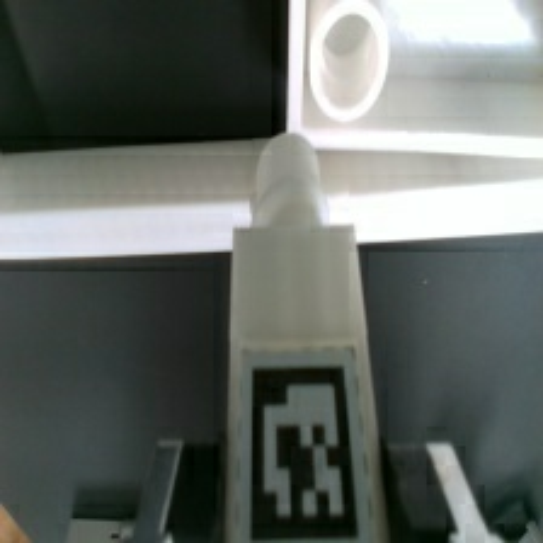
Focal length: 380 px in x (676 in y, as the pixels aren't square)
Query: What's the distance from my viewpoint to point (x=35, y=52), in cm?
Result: Roughly 19.9 centimeters from the viewpoint.
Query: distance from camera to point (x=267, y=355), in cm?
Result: Its depth is about 7.9 centimeters.
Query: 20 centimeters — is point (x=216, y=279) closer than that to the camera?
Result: No
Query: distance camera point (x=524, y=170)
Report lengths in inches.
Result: Maybe 7.2 inches.
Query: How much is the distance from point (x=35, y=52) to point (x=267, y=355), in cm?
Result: Estimated: 18.6 centimeters.
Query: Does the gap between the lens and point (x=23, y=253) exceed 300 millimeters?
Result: No
